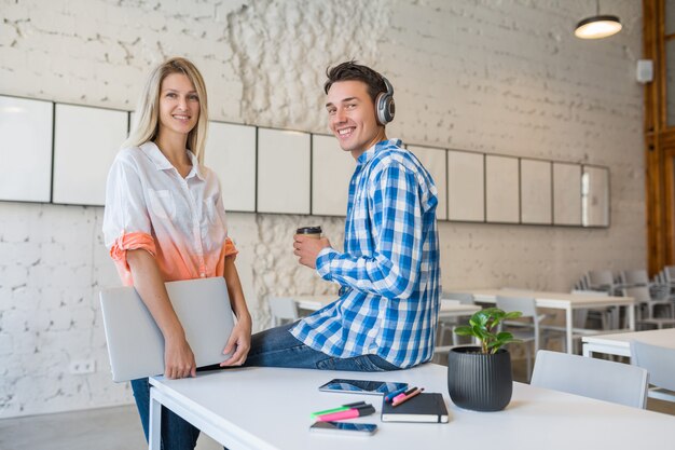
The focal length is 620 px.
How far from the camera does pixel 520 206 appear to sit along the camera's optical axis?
646cm

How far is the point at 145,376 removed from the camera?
59.2 inches

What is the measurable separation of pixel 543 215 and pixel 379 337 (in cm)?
554

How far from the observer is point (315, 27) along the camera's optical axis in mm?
5293

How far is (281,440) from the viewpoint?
1.02 meters

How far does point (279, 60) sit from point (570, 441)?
451 centimetres

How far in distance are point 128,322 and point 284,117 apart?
12.4 ft

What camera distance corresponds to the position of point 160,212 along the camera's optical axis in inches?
65.1

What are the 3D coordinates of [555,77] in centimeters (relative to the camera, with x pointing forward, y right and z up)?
(695, 246, 166)

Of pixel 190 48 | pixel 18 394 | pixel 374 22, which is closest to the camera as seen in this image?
pixel 18 394

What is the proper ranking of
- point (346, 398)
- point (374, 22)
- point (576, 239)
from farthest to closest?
point (576, 239) > point (374, 22) > point (346, 398)

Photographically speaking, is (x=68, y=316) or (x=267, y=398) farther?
(x=68, y=316)

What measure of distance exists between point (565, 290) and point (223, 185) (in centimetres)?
418

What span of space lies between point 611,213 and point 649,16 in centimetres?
270

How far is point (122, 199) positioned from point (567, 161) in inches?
248

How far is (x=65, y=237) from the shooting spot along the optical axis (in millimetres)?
4188

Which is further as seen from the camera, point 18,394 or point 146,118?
point 18,394

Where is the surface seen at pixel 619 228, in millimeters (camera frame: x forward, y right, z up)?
(7430, 3397, -39)

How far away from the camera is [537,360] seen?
1747 mm

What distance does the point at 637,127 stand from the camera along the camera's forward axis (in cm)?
776

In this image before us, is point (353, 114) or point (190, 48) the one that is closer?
point (353, 114)

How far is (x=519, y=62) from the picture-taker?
6637 mm

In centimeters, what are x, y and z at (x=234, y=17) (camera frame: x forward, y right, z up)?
(492, -82, 165)
